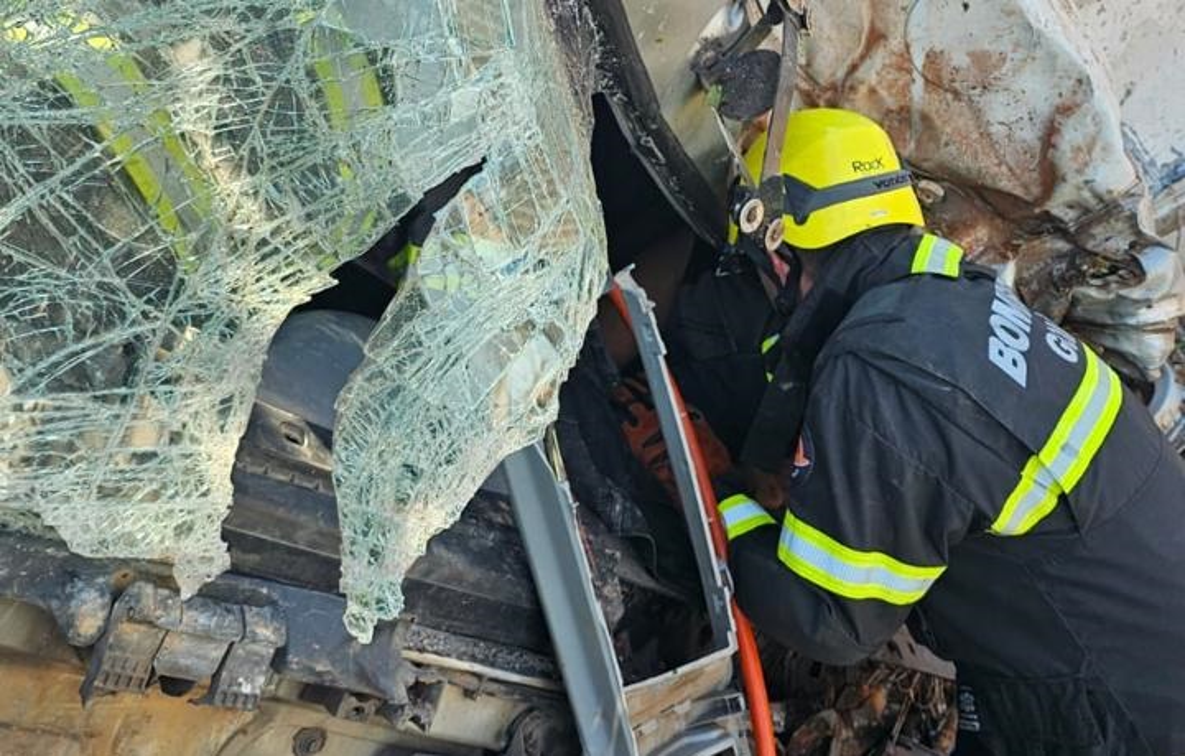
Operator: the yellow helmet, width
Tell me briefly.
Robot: The true width of the yellow helmet is 0.7 feet.
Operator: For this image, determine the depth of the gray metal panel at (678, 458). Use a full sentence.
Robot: The depth at the gray metal panel at (678, 458) is 7.2 feet.
